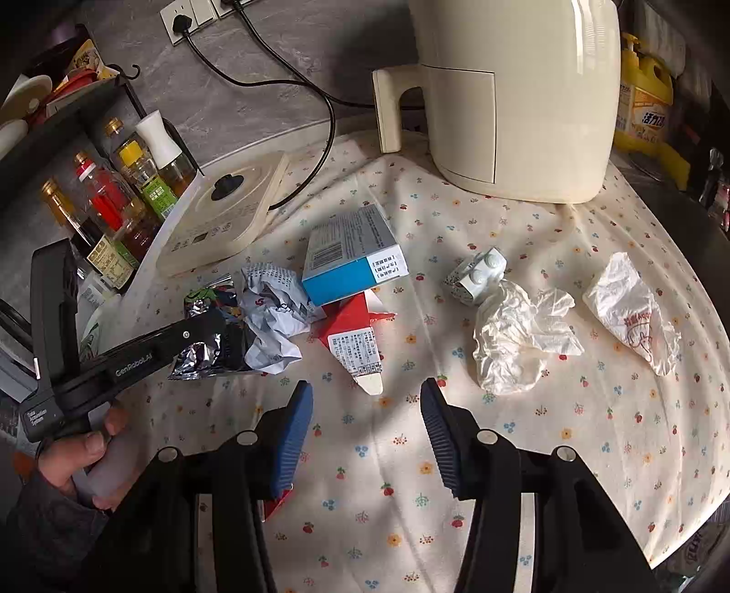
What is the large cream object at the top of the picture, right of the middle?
An appliance that looks like an air fryer.
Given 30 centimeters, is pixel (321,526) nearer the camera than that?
Yep
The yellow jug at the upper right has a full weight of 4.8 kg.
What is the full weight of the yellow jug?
4.8 kg
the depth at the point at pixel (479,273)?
17.2 centimeters
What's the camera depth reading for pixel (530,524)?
10.2 centimeters
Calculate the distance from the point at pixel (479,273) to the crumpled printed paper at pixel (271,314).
13.5 centimeters
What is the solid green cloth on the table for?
The cloth isn't green; it's cream with a small floral print.
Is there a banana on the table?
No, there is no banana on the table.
